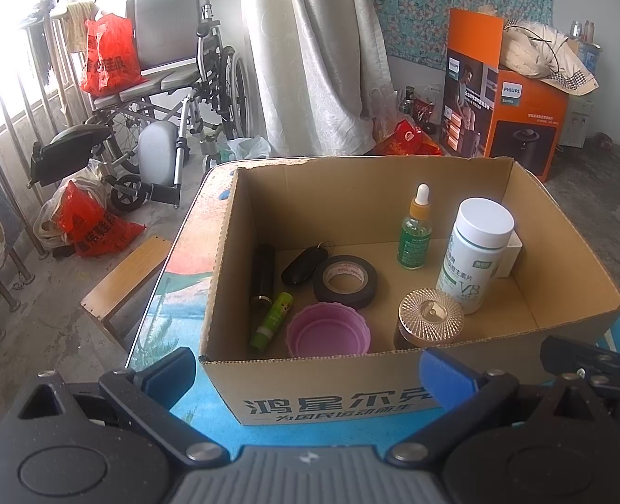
From the lens, the spot at pixel (20, 238) is about 112 centimetres away.
The distance from the camera to the spot at pixel (315, 347) is 32 centimetres.
The spot at pixel (20, 238) and the spot at pixel (315, 347) sit about 150 centimetres from each other.
The z-distance from the camera to the spot at pixel (76, 255) is 121 centimetres.
Given the spot at pixel (543, 402) and the spot at pixel (575, 250), the farther one from the lens is the spot at pixel (575, 250).
Along the camera's viewing axis, the spot at pixel (311, 180) is 36 centimetres out.
The depth at the spot at pixel (209, 160) is 127 centimetres.
